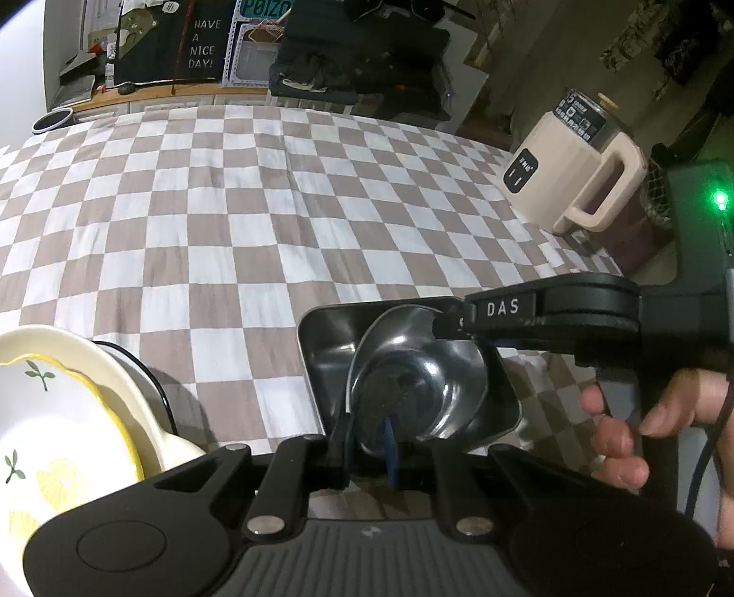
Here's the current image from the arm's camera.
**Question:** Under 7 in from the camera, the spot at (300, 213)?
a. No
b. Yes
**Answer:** a. No

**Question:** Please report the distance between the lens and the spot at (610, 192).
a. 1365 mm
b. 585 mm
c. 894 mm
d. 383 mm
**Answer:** d. 383 mm

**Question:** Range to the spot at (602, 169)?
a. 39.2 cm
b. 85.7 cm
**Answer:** a. 39.2 cm

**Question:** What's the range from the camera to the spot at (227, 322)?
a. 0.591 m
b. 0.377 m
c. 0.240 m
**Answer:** c. 0.240 m

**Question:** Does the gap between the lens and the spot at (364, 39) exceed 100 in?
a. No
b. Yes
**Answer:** a. No

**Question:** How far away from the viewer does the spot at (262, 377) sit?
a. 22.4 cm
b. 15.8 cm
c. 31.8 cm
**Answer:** a. 22.4 cm

